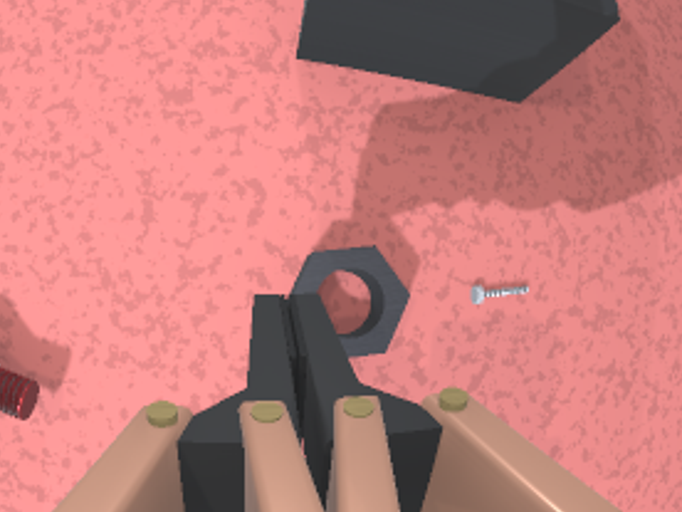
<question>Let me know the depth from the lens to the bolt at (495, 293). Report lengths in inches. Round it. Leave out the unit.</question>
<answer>8</answer>
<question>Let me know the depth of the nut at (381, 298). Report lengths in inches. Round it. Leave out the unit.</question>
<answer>7</answer>
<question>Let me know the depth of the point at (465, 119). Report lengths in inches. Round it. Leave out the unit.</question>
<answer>9</answer>
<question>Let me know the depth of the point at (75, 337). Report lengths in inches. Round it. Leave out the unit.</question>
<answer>7</answer>
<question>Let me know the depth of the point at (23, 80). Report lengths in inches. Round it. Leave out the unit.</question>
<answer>7</answer>
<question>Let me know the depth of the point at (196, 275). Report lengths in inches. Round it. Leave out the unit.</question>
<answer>8</answer>
